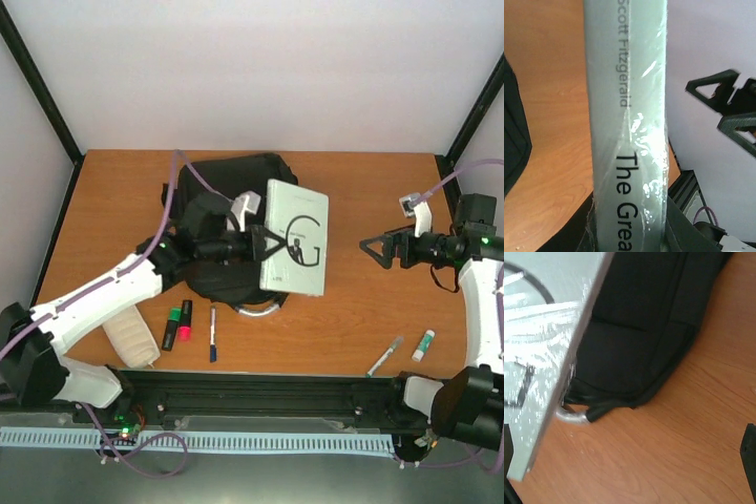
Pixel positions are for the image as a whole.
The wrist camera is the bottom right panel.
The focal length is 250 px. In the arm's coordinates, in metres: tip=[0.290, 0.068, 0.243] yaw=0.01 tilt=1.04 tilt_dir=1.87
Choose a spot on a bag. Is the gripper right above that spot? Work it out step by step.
Bag: pixel (662, 294)
Where the gripper would land: (717, 476)
Gap right in the image ≈ -0.031 m
Gap up in the image ≈ 0.234 m
Image right, in the arm's axes = (cos(yaw), sin(yaw)) = (cos(0.01), sin(0.01)) = (1.000, 0.010)
Image up, in the arm's axes = (-sin(yaw), cos(yaw)) = (-0.010, 1.000)
Move = gap right * image right + gap up * image up = -0.031 * (1.000, 0.010) + 0.234 * (-0.010, 1.000) = (-0.033, 0.234) m
Goal = tip + move = (0.290, 0.068) + (-0.033, 0.234) = (0.257, 0.302) m
Distance to move = sqrt((-0.033)^2 + 0.234^2) = 0.236 m
Lined up (within 0.02 m)? 0.236 >= 0.02, so no
